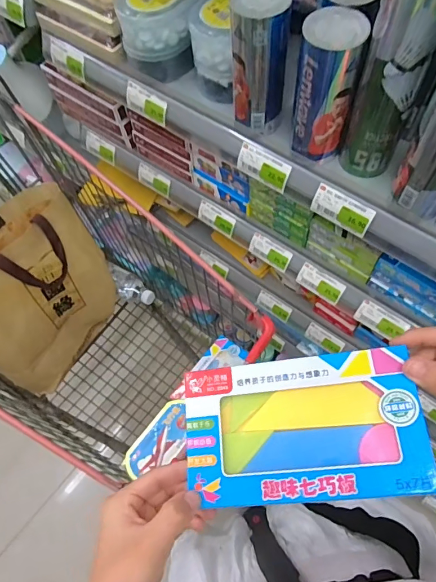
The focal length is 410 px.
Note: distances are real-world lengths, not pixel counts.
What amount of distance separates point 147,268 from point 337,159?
81.5cm

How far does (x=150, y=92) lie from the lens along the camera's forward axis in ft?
2.12

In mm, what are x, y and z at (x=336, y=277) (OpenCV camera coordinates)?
(196, -21, 688)

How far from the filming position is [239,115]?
57.4 centimetres

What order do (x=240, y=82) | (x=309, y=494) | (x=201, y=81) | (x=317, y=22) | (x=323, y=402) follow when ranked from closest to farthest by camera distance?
(x=309, y=494)
(x=323, y=402)
(x=317, y=22)
(x=240, y=82)
(x=201, y=81)

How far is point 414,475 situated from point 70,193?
3.141 feet

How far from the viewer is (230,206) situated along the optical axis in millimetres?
746

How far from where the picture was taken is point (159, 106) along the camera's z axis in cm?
64.7

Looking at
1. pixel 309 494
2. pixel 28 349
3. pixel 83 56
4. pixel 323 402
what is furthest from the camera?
pixel 28 349

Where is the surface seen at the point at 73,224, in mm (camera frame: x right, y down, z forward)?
(-286, -129, 837)

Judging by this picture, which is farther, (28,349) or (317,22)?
(28,349)

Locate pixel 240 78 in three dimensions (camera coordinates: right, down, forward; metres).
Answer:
(0.028, -0.254, 0.525)

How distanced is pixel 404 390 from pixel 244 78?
16.33 inches

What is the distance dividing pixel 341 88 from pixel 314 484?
403 millimetres

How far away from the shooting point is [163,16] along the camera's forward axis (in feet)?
1.93

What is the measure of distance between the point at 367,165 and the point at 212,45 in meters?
0.26

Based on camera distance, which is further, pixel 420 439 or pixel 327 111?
pixel 327 111

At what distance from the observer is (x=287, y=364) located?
0.31 meters

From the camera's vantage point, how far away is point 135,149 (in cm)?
81.9

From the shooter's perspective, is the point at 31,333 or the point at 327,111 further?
the point at 31,333

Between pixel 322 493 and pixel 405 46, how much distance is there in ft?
1.31

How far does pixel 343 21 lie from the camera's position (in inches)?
17.68

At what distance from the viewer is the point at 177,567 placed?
22.75 inches
